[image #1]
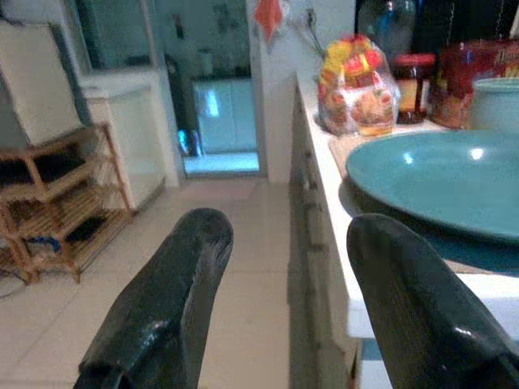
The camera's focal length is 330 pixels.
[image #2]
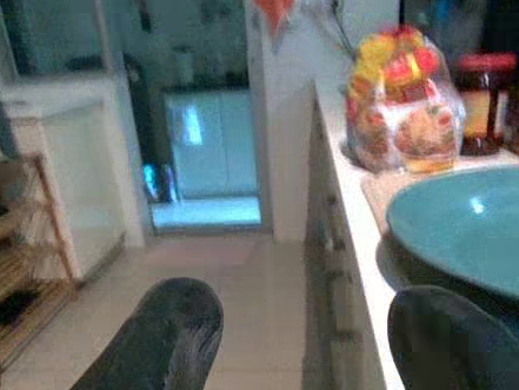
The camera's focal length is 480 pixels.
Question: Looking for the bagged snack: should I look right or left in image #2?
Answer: right

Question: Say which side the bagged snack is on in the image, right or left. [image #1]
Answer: right

